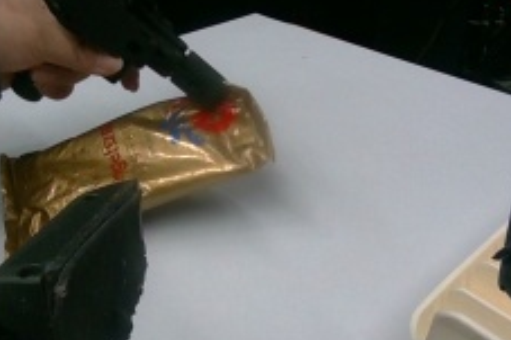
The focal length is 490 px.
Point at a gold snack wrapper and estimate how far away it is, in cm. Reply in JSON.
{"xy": [176, 147], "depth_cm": 34.6}
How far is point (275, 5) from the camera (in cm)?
153.8
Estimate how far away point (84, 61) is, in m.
0.318
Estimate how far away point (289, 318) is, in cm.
29.0
